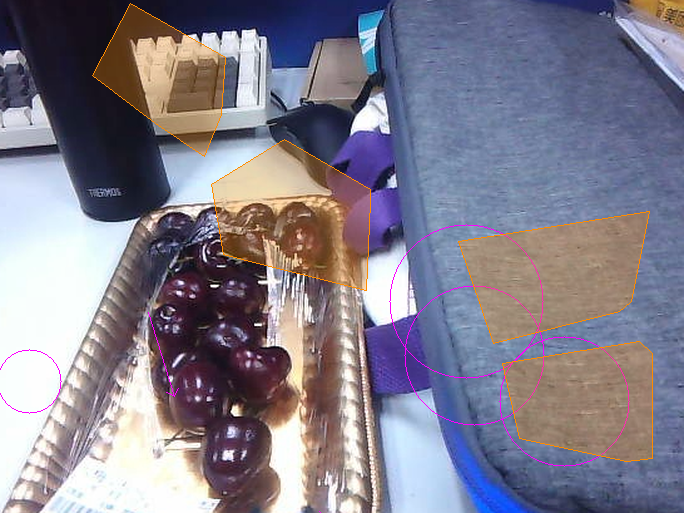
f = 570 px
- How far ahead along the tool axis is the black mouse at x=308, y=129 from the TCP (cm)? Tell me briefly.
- Close to 38.7 cm.
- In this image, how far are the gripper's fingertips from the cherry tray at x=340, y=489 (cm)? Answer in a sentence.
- That's about 12.9 cm.
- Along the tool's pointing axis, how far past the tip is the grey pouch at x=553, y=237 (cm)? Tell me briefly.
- 16.2 cm ahead.
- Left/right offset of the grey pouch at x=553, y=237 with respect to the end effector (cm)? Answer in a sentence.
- My estimate is 10.1 cm to the right.
